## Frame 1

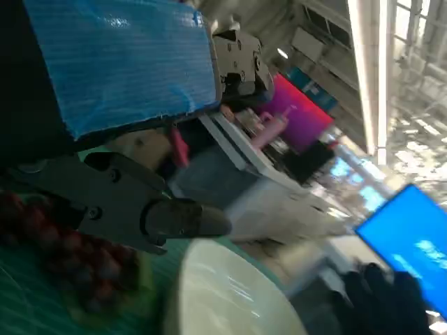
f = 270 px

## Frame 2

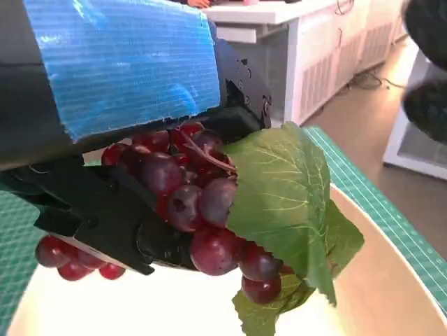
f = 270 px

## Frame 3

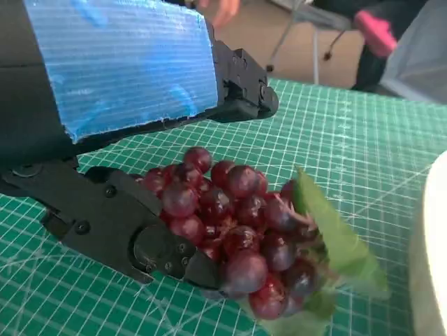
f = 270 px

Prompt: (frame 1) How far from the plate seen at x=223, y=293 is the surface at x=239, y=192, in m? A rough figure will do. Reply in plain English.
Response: The distance separating the surface at x=239, y=192 and the plate seen at x=223, y=293 is roughly 1.5 metres.

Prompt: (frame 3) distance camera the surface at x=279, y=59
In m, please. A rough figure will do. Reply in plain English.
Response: The picture puts the surface at x=279, y=59 at a depth of 2.0 metres.

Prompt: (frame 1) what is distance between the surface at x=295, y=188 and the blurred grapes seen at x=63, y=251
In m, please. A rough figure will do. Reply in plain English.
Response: Between the surface at x=295, y=188 and the blurred grapes seen at x=63, y=251, the distance is 1.9 metres.

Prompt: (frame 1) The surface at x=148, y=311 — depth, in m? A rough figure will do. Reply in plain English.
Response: The depth at the surface at x=148, y=311 is 0.3 metres.

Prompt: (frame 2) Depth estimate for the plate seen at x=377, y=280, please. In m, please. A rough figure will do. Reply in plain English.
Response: The distance between the lens and the plate seen at x=377, y=280 is 0.2 metres.

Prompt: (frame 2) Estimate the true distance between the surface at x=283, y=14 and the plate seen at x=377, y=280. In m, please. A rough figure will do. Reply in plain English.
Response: The vector from the surface at x=283, y=14 to the plate seen at x=377, y=280 has a length of 1.3 metres.

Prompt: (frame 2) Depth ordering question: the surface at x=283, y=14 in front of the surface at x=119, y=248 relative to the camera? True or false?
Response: false

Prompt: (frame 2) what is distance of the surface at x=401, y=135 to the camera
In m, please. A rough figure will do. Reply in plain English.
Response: The surface at x=401, y=135 is at a depth of 1.3 metres.

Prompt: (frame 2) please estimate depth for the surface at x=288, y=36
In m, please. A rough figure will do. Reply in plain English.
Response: Measured from the camera, the surface at x=288, y=36 is 1.4 metres away.

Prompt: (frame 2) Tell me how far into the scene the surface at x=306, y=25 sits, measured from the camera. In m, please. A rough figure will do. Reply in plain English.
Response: The distance between the lens and the surface at x=306, y=25 is 1.4 metres.

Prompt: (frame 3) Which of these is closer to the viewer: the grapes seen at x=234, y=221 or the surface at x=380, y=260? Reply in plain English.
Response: Looking at the grapes seen at x=234, y=221 and the surface at x=380, y=260, what sits nearer the lens is the grapes seen at x=234, y=221.

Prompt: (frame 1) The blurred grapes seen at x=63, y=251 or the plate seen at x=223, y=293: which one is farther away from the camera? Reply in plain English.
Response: Depth comparison of the blurred grapes seen at x=63, y=251 and the plate seen at x=223, y=293: the farther is the plate.

